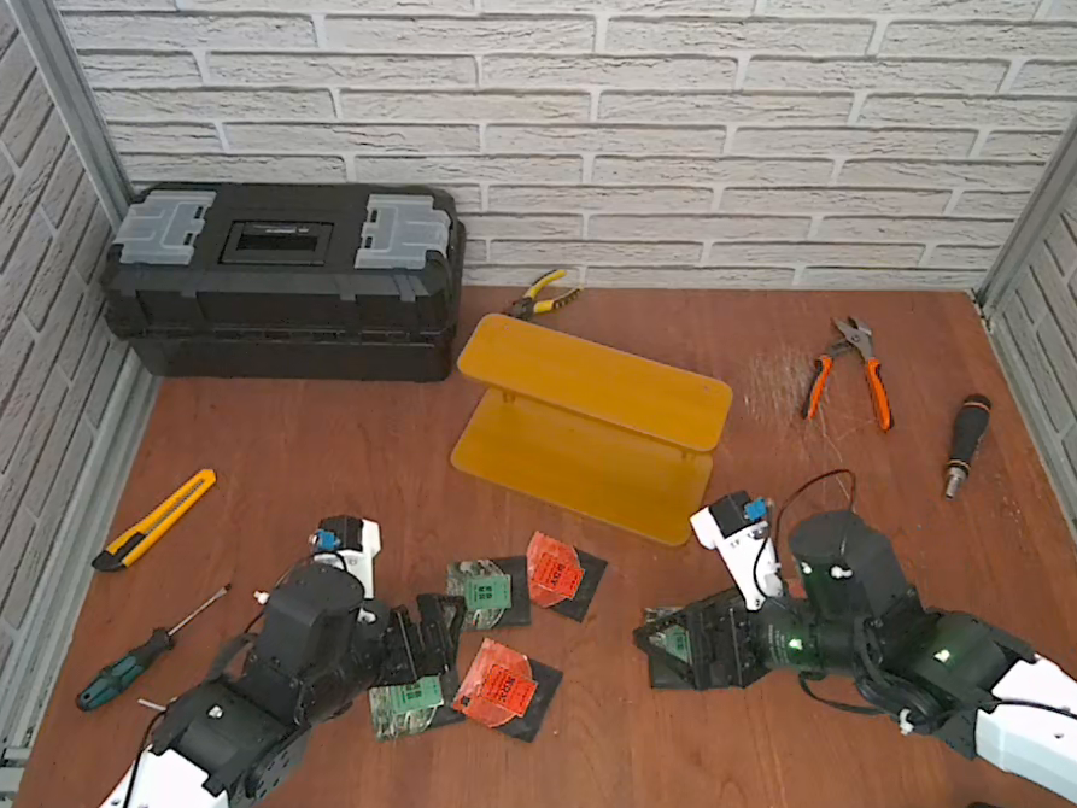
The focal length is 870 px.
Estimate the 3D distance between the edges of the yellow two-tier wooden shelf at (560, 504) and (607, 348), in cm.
19.3
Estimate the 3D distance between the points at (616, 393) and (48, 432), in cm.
64.7
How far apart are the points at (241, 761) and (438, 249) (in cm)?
61.8
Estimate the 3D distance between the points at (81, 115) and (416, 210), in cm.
40.4
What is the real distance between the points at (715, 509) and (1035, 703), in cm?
26.4
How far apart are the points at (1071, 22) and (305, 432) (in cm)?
99.6
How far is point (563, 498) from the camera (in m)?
1.006
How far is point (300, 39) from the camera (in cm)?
98.4
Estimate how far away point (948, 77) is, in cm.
102.0
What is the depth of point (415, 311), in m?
1.009
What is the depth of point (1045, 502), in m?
1.025
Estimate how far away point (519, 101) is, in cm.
104.5
